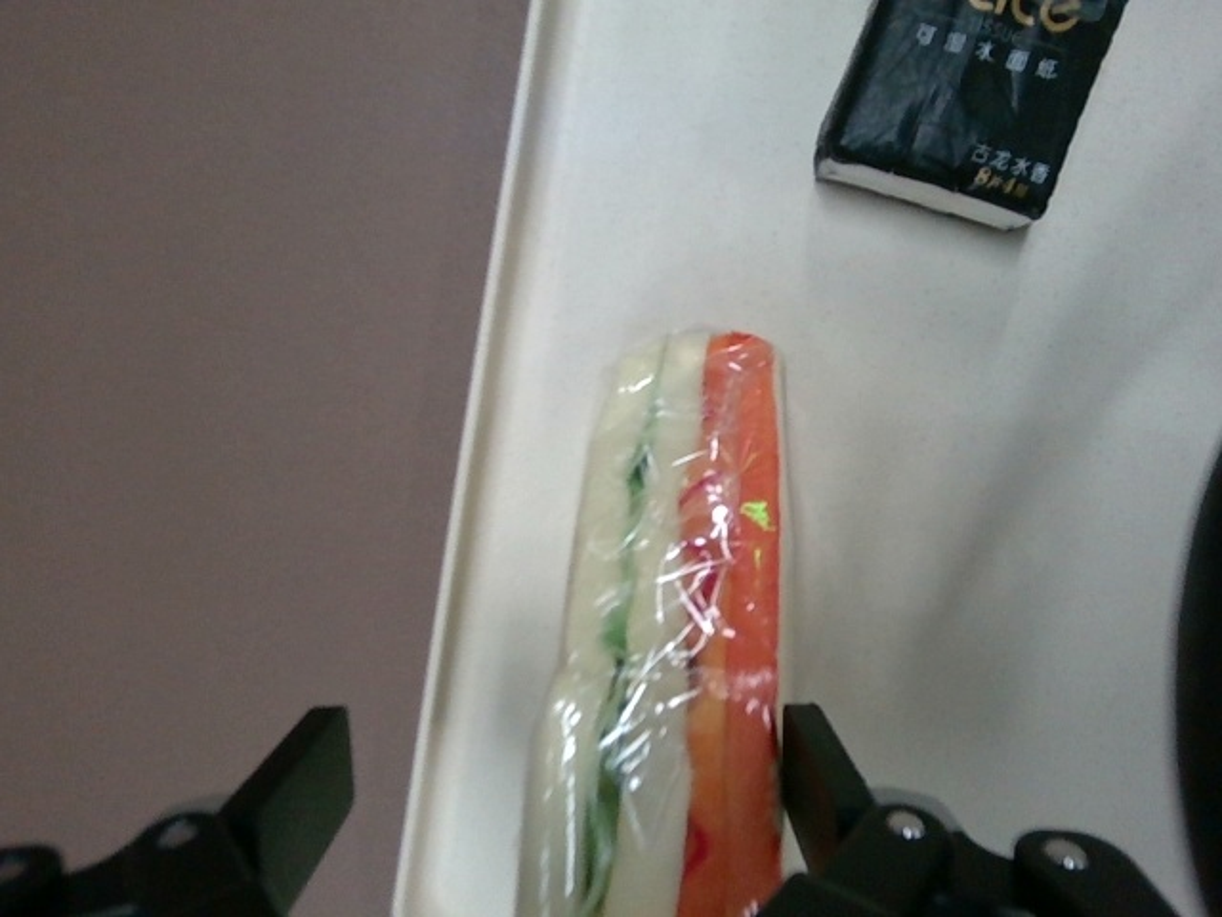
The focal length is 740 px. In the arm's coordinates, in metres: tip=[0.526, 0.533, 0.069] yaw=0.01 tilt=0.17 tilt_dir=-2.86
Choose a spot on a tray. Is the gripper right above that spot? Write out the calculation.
Tray: at (917, 480)
Where the gripper would land: (573, 712)
Error right in the picture: about 0.083 m
Error up in the picture: about 0.036 m
Picture right, in the arm's axes = (cos(yaw), sin(yaw)) = (cos(0.01), sin(0.01)) = (1.000, 0.010)
Picture up, in the arm's axes = (-sin(yaw), cos(yaw)) = (-0.010, 1.000)
Move = error right * picture right + error up * picture up = 0.083 * (1.000, 0.010) + 0.036 * (-0.010, 1.000) = (0.083, 0.037) m
Target = tip + move = (0.526, 0.533) + (0.083, 0.037) = (0.609, 0.570) m
Length of the move = sqrt(0.083^2 + 0.037^2) = 0.091 m
Lined up (within 0.02 m)? 0.091 >= 0.02, so no
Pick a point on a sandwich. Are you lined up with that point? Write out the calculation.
Sandwich: at (676, 631)
Where the gripper would land: (573, 712)
Error right in the picture: about 0.022 m
Error up in the picture: about 0.018 m
Picture right, in the arm's axes = (cos(yaw), sin(yaw)) = (cos(0.01), sin(0.01)) = (1.000, 0.010)
Picture up, in the arm's axes = (-sin(yaw), cos(yaw)) = (-0.010, 1.000)
Move = error right * picture right + error up * picture up = 0.022 * (1.000, 0.010) + 0.018 * (-0.010, 1.000) = (0.022, 0.018) m
Target = tip + move = (0.526, 0.533) + (0.022, 0.018) = (0.548, 0.551) m
Length of the move = sqrt(0.022^2 + 0.018^2) = 0.028 m
Lined up (within 0.02 m)? 0.028 >= 0.02, so no
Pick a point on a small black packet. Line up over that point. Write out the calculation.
Small black packet: at (974, 94)
Where the gripper would land: (573, 712)
Error right in the picture: about 0.085 m
Error up in the picture: about 0.128 m
Picture right, in the arm's axes = (cos(yaw), sin(yaw)) = (cos(0.01), sin(0.01)) = (1.000, 0.010)
Picture up, in the arm's axes = (-sin(yaw), cos(yaw)) = (-0.010, 1.000)
Move = error right * picture right + error up * picture up = 0.085 * (1.000, 0.010) + 0.128 * (-0.010, 1.000) = (0.084, 0.129) m
Target = tip + move = (0.526, 0.533) + (0.084, 0.129) = (0.610, 0.662) m
Length of the move = sqrt(0.084^2 + 0.129^2) = 0.154 m
Already lined up (within 0.02 m)? 0.154 >= 0.02, so no
